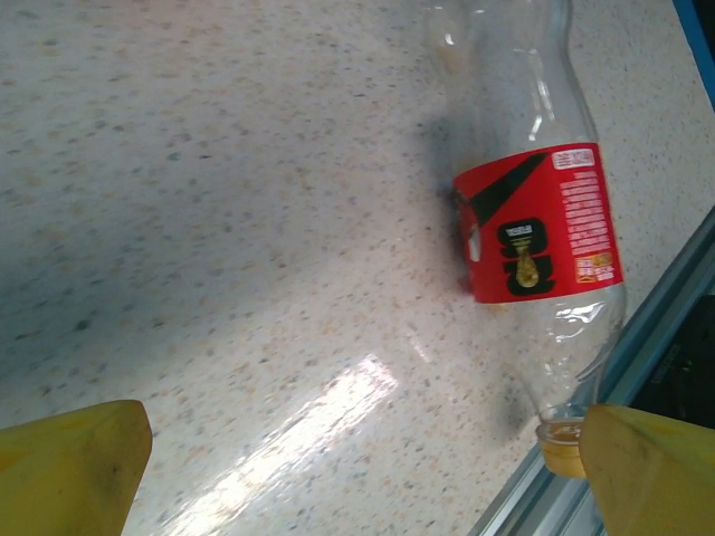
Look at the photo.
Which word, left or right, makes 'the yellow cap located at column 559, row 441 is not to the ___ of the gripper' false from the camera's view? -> Right.
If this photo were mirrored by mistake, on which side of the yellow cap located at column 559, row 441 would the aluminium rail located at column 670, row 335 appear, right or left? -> Left.
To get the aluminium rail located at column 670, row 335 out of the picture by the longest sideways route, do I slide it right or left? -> Left.
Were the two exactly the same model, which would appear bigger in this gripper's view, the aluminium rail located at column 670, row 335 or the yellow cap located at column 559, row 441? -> The yellow cap.
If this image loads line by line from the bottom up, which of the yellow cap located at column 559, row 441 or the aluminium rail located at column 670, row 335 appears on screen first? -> The yellow cap.
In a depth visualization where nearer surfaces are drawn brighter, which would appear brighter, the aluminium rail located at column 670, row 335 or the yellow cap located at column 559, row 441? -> The yellow cap.
